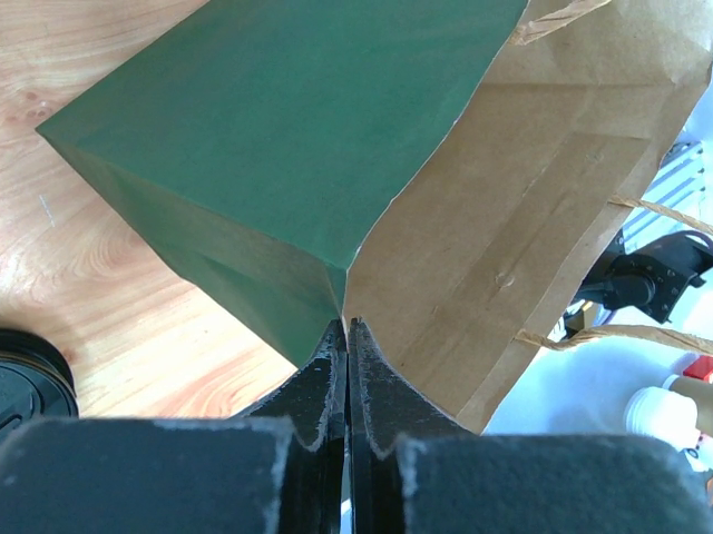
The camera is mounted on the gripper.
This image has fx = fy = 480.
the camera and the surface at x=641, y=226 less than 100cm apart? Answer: yes
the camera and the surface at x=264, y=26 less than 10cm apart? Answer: no
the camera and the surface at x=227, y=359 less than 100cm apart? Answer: yes
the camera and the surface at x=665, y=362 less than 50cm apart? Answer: no
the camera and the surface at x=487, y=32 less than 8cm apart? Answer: no
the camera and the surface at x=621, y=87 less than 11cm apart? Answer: no
